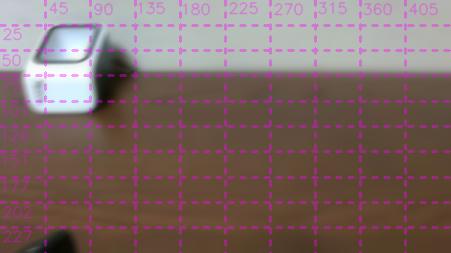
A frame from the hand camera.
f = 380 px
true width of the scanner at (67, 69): 11 cm
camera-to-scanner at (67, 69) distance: 46 cm
